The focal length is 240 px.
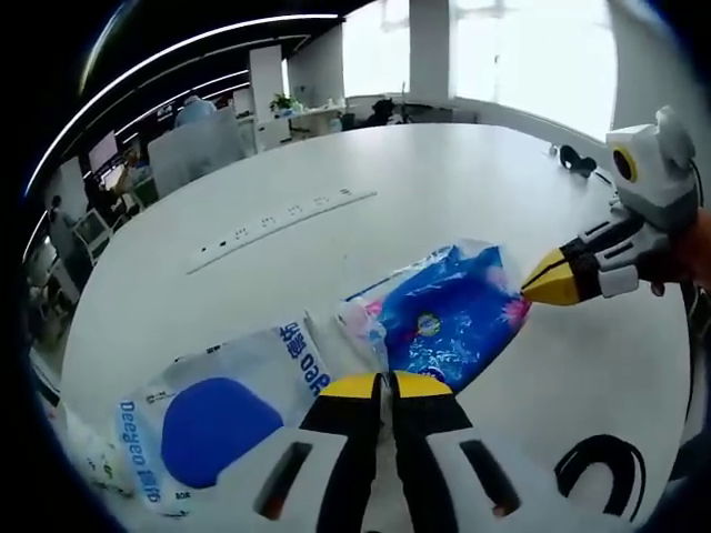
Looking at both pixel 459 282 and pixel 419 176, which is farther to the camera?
pixel 419 176

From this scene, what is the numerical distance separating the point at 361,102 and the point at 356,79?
1480 mm

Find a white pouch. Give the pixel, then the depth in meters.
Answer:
(222, 405), 0.112 meters

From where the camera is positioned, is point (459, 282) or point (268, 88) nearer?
point (459, 282)

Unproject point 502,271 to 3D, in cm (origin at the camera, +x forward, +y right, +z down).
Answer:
(17.8, 10.4, -0.2)

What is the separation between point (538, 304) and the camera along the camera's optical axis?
18.1 cm

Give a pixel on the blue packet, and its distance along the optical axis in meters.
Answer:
[450,322], 0.157 meters

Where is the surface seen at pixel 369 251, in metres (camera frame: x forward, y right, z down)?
(0.241, -0.009, -0.022)

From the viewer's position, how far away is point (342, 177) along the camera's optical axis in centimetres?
40.2

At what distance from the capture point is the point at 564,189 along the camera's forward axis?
16.16 inches

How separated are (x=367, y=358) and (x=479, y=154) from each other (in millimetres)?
613

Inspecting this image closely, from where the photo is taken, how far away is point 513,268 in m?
0.217

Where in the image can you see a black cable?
(620, 471)

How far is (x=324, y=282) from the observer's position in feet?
0.692

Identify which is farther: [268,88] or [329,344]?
[268,88]

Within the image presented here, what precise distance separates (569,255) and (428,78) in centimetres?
292.5

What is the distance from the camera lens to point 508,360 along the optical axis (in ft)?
0.482

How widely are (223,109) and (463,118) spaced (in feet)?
6.450

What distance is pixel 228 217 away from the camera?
1.067ft

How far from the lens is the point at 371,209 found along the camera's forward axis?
307mm
